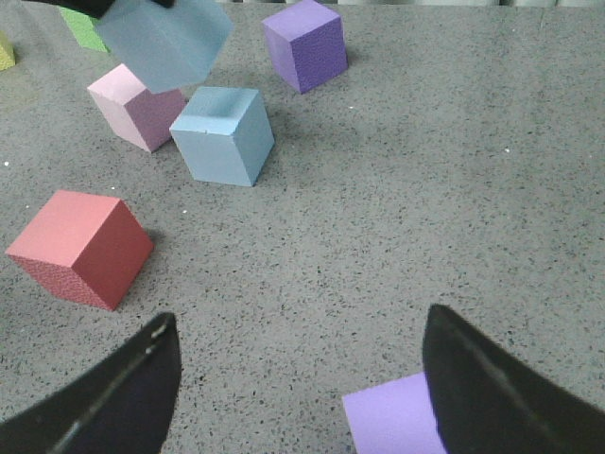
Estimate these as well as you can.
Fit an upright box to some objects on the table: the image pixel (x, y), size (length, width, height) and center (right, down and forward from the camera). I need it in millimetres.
- pink cube: [82, 248], [63, 61, 60], [-162, 20, 354] mm

